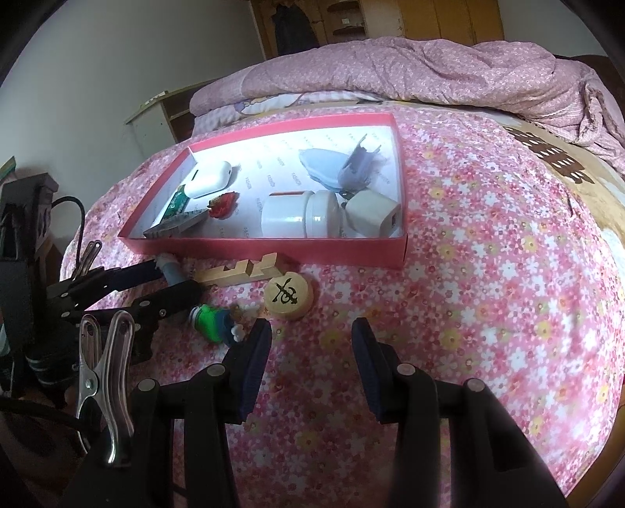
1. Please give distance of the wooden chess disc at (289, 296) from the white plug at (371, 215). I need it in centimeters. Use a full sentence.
The estimated distance from the white plug at (371, 215) to the wooden chess disc at (289, 296) is 7.1 centimeters.
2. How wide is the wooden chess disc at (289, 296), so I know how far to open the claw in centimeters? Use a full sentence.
Edge to edge, the wooden chess disc at (289, 296) spans 3.1 centimeters.
